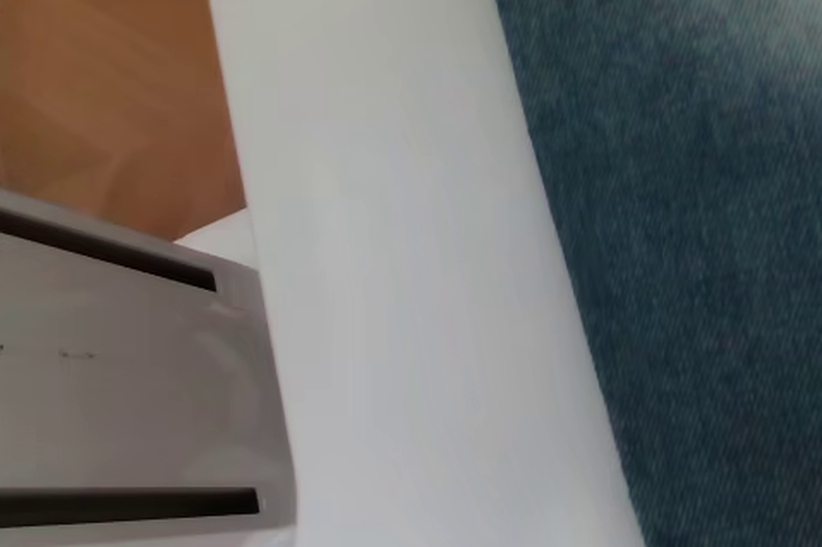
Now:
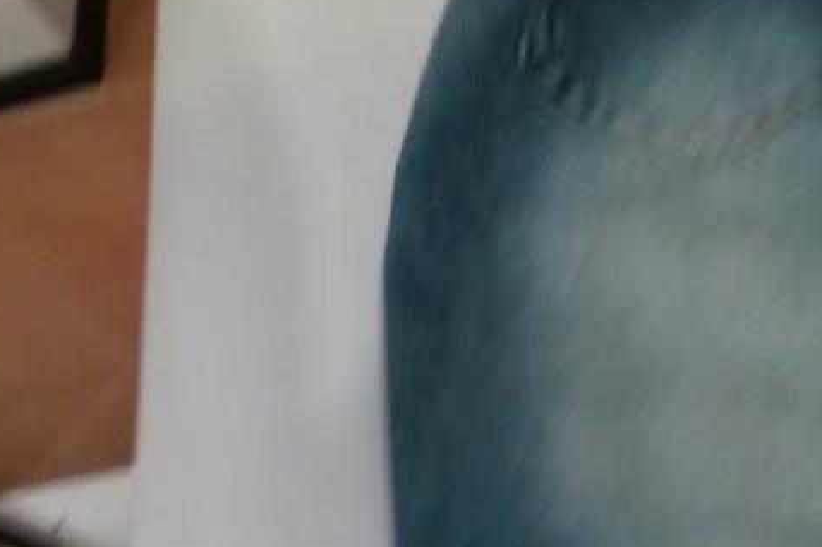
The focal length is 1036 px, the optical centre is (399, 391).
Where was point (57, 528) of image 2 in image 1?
[207, 253]
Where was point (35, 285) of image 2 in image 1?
[133, 47]
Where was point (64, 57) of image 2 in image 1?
out of view
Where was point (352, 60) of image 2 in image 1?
out of view
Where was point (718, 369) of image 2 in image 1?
out of view
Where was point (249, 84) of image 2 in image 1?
out of view
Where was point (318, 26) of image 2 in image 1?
out of view
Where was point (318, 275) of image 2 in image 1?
out of view
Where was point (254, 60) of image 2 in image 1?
out of view
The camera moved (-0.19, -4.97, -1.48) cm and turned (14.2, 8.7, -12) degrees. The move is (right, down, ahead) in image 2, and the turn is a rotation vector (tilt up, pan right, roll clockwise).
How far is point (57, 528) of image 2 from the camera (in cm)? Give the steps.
Same point in image 1: (207, 253)
Lens distortion: small
Corrected for the turn = (207, 253) rotated by (-14.2, -8.7, 12) degrees = (48, 454)
Shift in y = 454 - 528 = -74 px
Pixels from centre = 454 - 391 = 63 px
Depth = (focal length * move down - pixels from centre * move ahead) / shift = (1036 * (-4.97) - 63 * (-1.48)) / (-74) = (-5148.92 - (-93.24)) / (-74) = -5055.68 / (-74) = 68.3 cm
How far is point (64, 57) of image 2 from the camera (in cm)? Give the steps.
Same point in image 1: out of view, so can't triangulate
Depth ≈ 133.6 cm
